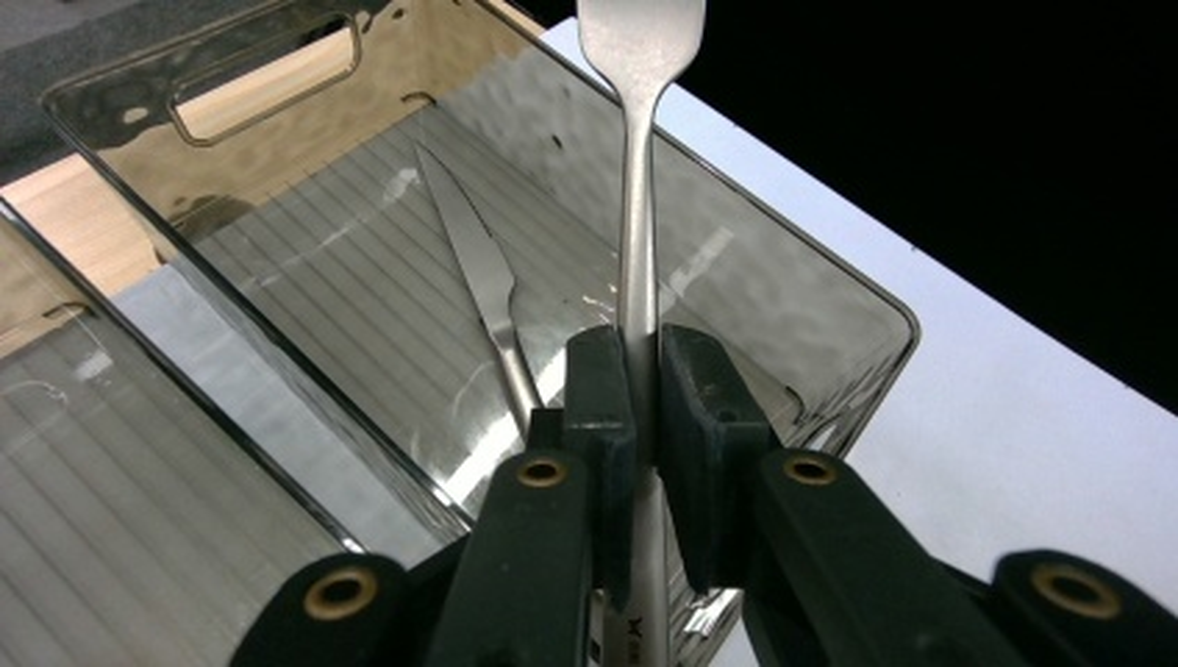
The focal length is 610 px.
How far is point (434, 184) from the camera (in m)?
0.294
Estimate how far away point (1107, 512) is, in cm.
27.5
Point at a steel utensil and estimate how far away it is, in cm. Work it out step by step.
Pixel: (484, 265)
Opposite edges: (470, 290), (511, 275)
Size in pixels = √((511 − 470)² + (290 − 275)²) = 44 px
Physical size ≈ 2.0 cm
Depth = focal length × physical size / size in pixels = 610 × 2.0 / 44 = 27.7 cm
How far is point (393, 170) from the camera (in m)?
0.295
